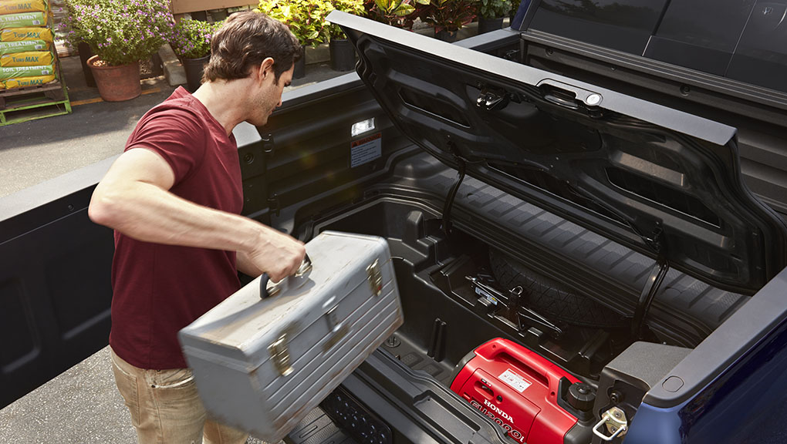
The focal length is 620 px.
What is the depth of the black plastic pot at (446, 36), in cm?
844.1
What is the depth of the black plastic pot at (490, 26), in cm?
886.7
